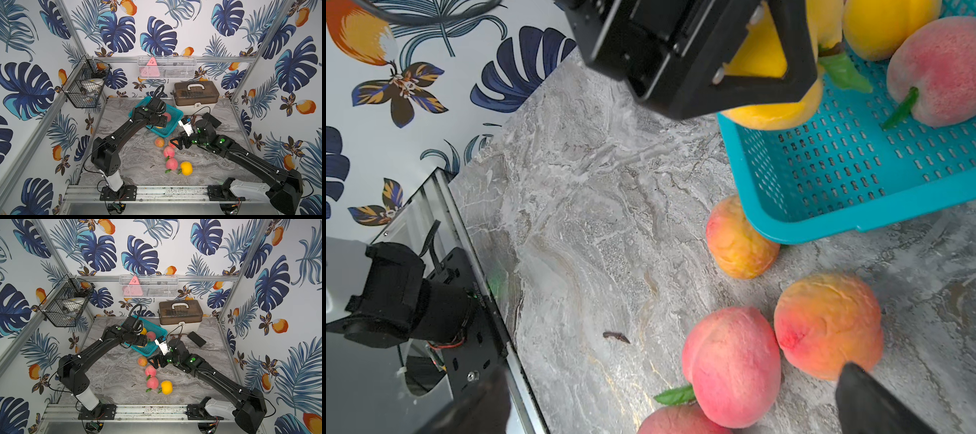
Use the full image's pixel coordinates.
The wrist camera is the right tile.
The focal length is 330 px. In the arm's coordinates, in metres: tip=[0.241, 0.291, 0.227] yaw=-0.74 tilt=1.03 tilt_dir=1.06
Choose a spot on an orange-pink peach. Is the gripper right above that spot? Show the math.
Orange-pink peach: pixel (828, 321)
Going straight down, the gripper lands at: (761, 394)
Offset right in the picture ≈ 0.050 m
Offset up in the picture ≈ 0.039 m
Picture right, in the arm's axes = (cos(yaw), sin(yaw)) = (cos(-0.74), sin(-0.74)) = (0.738, -0.674)
Picture up, in the arm's axes = (-sin(yaw), cos(yaw)) = (0.674, 0.738)
Move = offset right * picture right + offset up * picture up = 0.050 * (0.738, -0.674) + 0.039 * (0.674, 0.738) = (0.063, -0.005) m
Goal = tip + move = (0.241, 0.291) + (0.063, -0.005) = (0.304, 0.286) m
Distance to move = sqrt(0.063^2 + (-0.005)^2) = 0.063 m
Lined up (within 0.02 m)? 0.063 >= 0.02, so no
